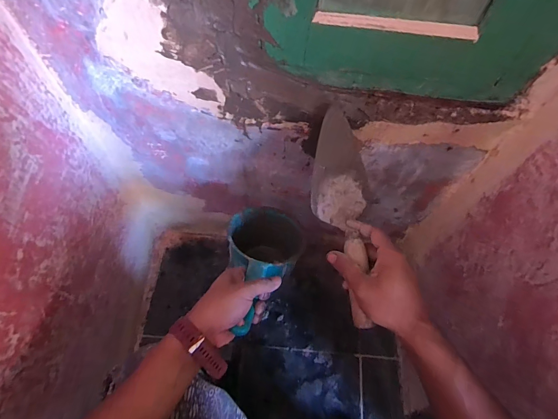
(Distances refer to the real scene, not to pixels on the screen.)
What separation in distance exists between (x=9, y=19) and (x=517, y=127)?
0.688m

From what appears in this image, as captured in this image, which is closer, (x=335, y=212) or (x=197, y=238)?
(x=335, y=212)

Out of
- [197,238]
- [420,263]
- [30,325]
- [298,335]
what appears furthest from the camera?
[197,238]

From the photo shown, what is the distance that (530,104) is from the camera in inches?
16.97

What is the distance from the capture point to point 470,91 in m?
0.422

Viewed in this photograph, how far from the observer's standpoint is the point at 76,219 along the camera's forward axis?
526 millimetres

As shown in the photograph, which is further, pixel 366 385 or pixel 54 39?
pixel 366 385

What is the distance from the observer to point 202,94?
1.483ft

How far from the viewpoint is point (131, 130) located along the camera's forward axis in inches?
21.28

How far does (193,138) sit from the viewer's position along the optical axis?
1.797ft

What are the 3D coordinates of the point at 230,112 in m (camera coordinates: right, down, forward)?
(-0.076, -0.151, 0.481)

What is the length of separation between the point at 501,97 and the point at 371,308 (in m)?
0.341

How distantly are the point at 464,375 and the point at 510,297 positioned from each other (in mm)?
213

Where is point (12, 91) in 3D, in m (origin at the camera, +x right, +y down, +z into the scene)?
(-0.336, -0.150, 0.388)

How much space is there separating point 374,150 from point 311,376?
58.7 centimetres

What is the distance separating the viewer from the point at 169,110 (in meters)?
0.491

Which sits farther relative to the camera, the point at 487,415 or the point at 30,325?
the point at 30,325

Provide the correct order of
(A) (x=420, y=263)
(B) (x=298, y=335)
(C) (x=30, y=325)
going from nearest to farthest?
(C) (x=30, y=325) < (A) (x=420, y=263) < (B) (x=298, y=335)

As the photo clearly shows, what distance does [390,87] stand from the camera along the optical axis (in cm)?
42.8

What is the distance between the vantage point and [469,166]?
1.793ft

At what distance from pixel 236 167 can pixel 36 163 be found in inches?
12.36

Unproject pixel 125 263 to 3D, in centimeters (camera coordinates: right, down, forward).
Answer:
(-35.9, 12.5, 71.9)

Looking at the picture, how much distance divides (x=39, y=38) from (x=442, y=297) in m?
0.797
